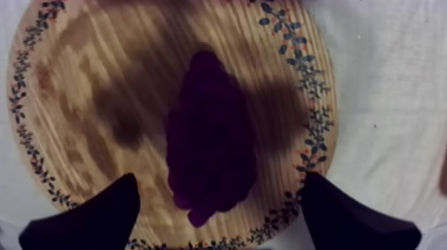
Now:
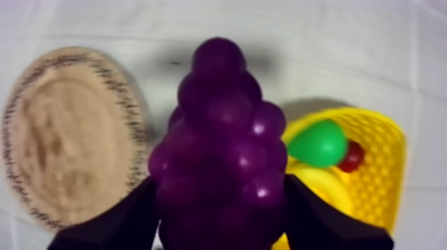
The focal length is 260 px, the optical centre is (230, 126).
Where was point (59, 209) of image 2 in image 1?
[159, 230]
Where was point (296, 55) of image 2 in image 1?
out of view
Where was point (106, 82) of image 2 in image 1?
out of view
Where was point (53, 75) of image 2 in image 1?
[86, 2]
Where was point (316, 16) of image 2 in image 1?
out of view
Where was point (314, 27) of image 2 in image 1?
out of view
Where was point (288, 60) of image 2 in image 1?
out of view
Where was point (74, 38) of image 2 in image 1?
out of view
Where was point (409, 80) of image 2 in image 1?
out of view
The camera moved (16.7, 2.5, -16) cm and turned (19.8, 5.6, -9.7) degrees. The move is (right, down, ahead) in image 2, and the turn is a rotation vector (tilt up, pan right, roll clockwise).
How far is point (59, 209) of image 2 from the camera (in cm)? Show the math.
In image 1: (159, 230)
Lens distortion: too large to triangulate
Estimated depth ≈ 34.1 cm
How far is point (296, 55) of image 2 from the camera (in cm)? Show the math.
In image 1: out of view, so can't triangulate
Estimated depth ≈ 35.3 cm
